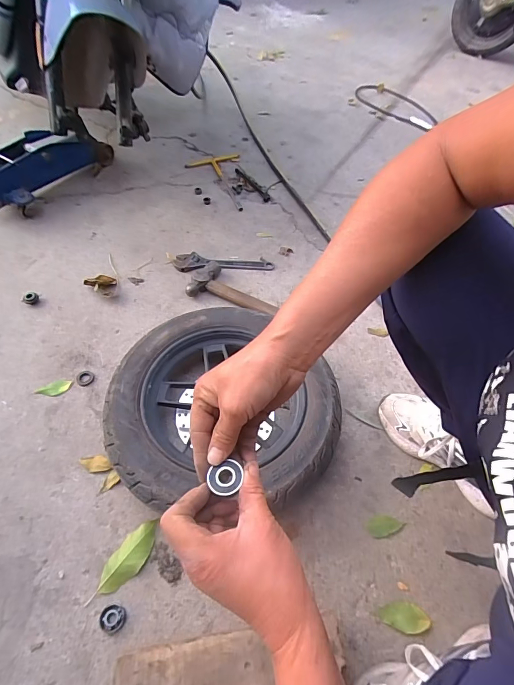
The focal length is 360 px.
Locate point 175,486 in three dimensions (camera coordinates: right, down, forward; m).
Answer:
(-0.112, 0.199, 0.499)

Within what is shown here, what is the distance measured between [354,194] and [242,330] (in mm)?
648

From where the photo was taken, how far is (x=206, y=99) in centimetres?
124.6

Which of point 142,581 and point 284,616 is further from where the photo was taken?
point 142,581

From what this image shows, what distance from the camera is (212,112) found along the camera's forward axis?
4.055 feet

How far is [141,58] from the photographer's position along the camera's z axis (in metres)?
0.69

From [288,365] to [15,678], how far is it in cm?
52.3

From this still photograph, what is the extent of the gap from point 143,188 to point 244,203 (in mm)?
287

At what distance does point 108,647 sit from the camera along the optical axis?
0.46 meters

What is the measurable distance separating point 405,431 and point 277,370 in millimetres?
429

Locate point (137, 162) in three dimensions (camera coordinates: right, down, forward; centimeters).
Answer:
(-35.7, -53.9, 108.1)

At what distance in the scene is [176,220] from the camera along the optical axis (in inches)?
37.38

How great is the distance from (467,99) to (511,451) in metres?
1.93

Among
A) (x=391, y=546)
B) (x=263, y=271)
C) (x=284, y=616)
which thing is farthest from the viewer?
(x=263, y=271)

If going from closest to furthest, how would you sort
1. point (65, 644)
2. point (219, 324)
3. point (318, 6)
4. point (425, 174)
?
1. point (425, 174)
2. point (65, 644)
3. point (219, 324)
4. point (318, 6)

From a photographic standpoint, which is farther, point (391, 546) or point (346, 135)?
point (346, 135)

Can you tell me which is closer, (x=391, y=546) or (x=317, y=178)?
(x=391, y=546)

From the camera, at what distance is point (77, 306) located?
30.59 inches

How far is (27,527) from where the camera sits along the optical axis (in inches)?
21.08

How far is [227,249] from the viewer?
91.1 cm

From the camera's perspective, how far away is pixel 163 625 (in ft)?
1.58

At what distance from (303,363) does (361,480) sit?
38.8 centimetres

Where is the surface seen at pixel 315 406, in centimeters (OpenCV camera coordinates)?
(9.4, 10.3, 58.4)
